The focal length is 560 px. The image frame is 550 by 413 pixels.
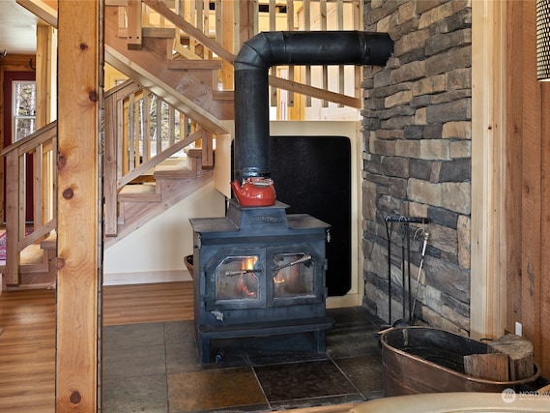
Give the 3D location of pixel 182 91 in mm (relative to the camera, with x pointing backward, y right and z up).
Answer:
(-3982, -659, 817)

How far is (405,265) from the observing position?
139 inches

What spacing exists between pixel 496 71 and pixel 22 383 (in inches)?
110

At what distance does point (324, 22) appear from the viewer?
423 cm

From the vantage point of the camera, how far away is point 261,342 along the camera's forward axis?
3366 millimetres

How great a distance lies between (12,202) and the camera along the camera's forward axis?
4.70m

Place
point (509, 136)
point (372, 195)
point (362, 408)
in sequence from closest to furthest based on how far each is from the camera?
point (362, 408)
point (509, 136)
point (372, 195)

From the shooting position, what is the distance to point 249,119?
3.38 m

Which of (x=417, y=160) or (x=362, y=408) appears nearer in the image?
(x=362, y=408)

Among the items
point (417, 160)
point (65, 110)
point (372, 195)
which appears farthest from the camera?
point (372, 195)

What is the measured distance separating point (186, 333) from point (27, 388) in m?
1.10

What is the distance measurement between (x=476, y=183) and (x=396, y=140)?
3.15ft

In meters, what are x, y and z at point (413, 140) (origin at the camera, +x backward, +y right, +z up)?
(-3.40, 0.83, 0.40)

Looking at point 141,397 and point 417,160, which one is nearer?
point 141,397

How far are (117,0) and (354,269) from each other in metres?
2.57

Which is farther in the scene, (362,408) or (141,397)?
(141,397)

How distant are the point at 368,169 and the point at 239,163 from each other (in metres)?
1.15

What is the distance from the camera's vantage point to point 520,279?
100 inches

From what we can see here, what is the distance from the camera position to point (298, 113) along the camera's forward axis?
751 centimetres

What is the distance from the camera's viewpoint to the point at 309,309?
129 inches

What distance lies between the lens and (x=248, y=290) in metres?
3.24

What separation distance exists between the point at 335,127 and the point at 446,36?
1.34 metres

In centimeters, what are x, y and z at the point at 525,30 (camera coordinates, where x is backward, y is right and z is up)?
(-241, 106, 75)
